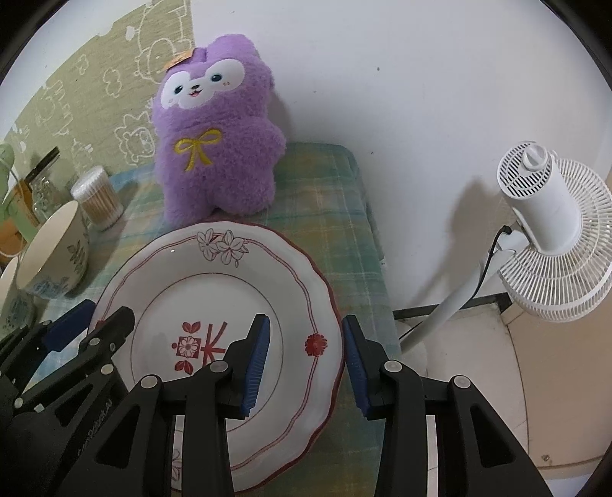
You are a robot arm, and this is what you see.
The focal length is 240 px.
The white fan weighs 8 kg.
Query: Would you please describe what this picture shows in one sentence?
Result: A black gripper reaches over a decorated white plate on a plaid cloth, with a purple plush toy behind it, patterned bowls to the left and a white fan to the right.
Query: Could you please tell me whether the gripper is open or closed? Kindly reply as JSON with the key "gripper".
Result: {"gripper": "open"}
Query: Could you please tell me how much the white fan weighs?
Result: The white fan weighs 8 kg.
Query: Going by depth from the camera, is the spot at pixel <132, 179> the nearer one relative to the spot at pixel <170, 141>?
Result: no
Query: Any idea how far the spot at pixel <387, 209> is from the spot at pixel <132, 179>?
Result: about 451 millimeters
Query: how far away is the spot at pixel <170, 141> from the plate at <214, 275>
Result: about 131 millimeters
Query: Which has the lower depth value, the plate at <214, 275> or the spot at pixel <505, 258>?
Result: the plate at <214, 275>
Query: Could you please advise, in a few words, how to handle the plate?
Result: Grip the rim gently; it may break.
